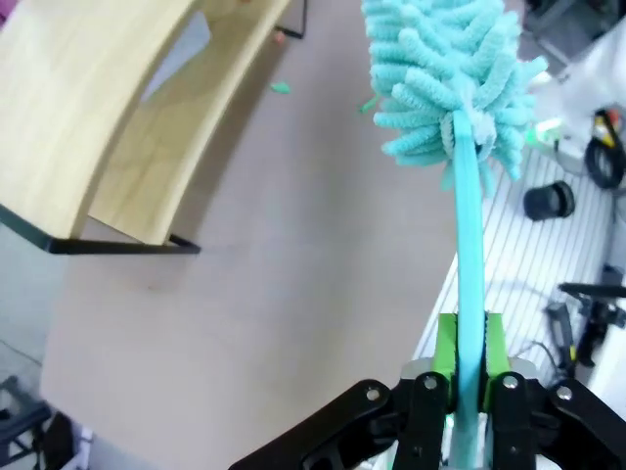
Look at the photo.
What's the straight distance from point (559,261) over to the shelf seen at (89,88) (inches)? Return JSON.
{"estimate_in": 36.2}
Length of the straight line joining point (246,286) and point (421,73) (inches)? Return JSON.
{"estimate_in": 16.9}
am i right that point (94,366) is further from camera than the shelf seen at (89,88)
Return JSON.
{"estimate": true}
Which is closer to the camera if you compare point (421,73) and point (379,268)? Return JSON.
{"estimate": "point (421,73)"}
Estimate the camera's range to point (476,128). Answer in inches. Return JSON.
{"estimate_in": 5.6}
